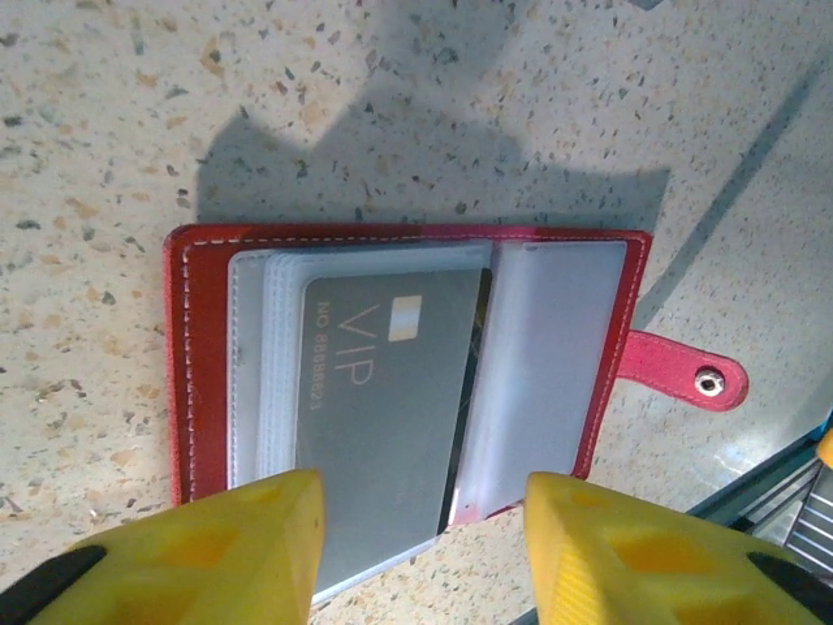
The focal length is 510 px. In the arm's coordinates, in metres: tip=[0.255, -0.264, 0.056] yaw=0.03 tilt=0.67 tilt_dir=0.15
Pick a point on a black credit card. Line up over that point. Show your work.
Black credit card: at (385, 339)
Going straight down, the gripper lands at: (336, 416)
Offset right in the image ≈ 0.015 m
Offset up in the image ≈ 0.017 m
Image right, in the arm's axes = (cos(yaw), sin(yaw)) = (cos(0.03), sin(0.03)) = (1.000, 0.030)
Image up, in the arm's axes = (-sin(yaw), cos(yaw)) = (-0.030, 1.000)
Move = offset right × image right + offset up × image up = 0.015 × (1.000, 0.030) + 0.017 × (-0.030, 1.000) = (0.014, 0.017) m
New position = tip + move = (0.255, -0.264) + (0.014, 0.017) = (0.269, -0.247) m
Distance to move = √(0.014² + 0.017²) = 0.022 m
Lined up to begin with (within 0.02 m)? 0.022 ≥ 0.02, so no
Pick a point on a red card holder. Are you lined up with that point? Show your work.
Red card holder: at (667, 365)
Going straight down, the gripper lands at: (336, 416)
Offset right in the image ≈ 0.127 m
Offset up in the image ≈ -0.023 m, after correcting for the viewing angle (in raw pixels, the point is above the landing spot)
Image right, in the arm's axes = (cos(yaw), sin(yaw)) = (cos(0.03), sin(0.03)) = (1.000, 0.030)
Image up, in the arm's axes = (-sin(yaw), cos(yaw)) = (-0.030, 1.000)
Move = offset right × image right + offset up × image up = 0.127 × (1.000, 0.030) + (-0.023) × (-0.030, 1.000) = (0.128, -0.019) m
New position = tip + move = (0.255, -0.264) + (0.128, -0.019) = (0.383, -0.283) m
Distance to move = √(0.128² + (-0.019)²) = 0.129 m
Lined up (within 0.02 m)? 0.129 ≥ 0.02, so no
